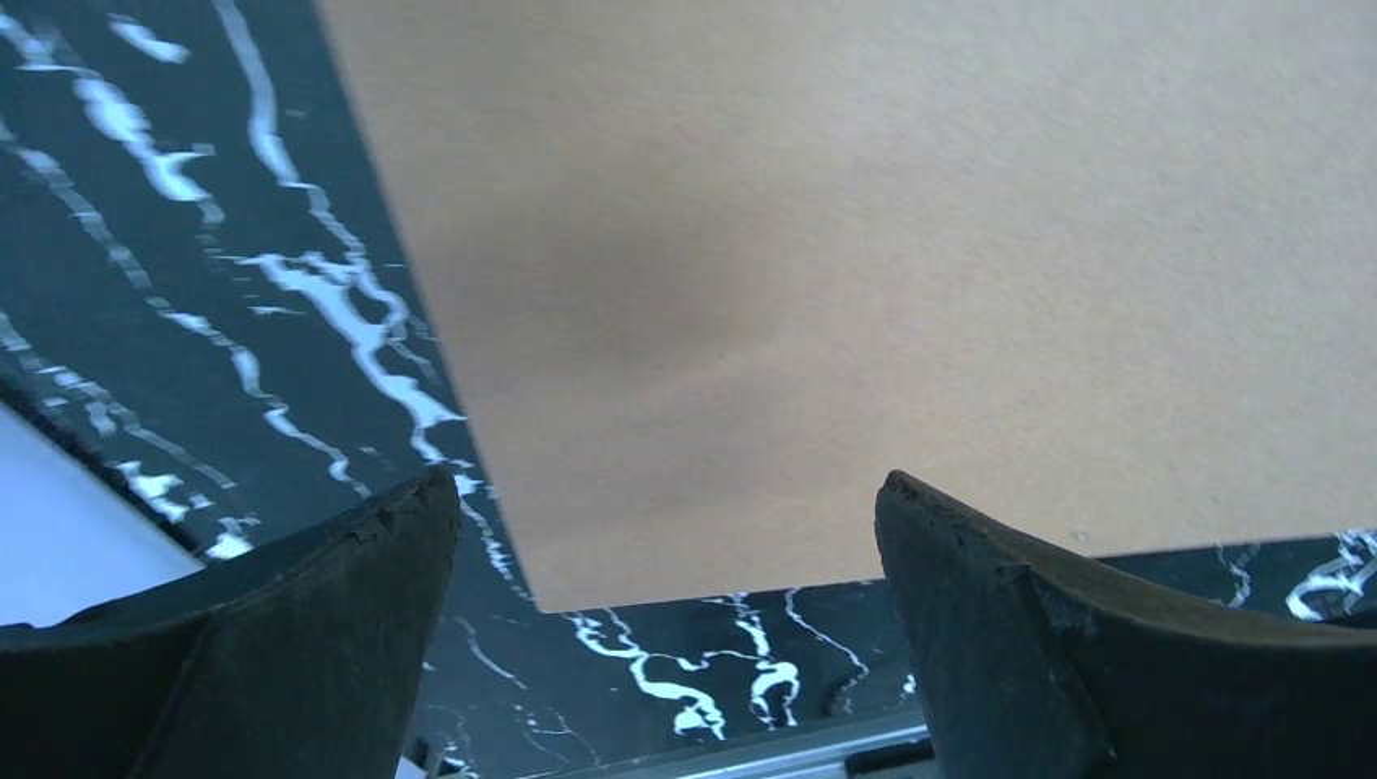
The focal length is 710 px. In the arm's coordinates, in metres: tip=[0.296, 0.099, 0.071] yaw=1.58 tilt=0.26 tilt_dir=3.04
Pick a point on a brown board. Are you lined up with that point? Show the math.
Brown board: pixel (828, 242)
Going straight down, the gripper lands at: (661, 348)
Error right in the picture: about 0.041 m
Error up in the picture: about 0.031 m
Picture right, in the arm's axes = (cos(yaw), sin(yaw)) = (cos(1.58), sin(1.58)) = (-0.009, 1.000)
Picture up, in the arm's axes = (-sin(yaw), cos(yaw)) = (-1.000, -0.009)
Move = error right * picture right + error up * picture up = 0.041 * (-0.009, 1.000) + 0.031 * (-1.000, -0.009) = (-0.031, 0.041) m
New position = tip + move = (0.296, 0.099) + (-0.031, 0.041) = (0.265, 0.140) m
Length of the move = sqrt((-0.031)^2 + 0.041^2) = 0.051 m
Lined up (within 0.02 m)? 0.051 >= 0.02, so no
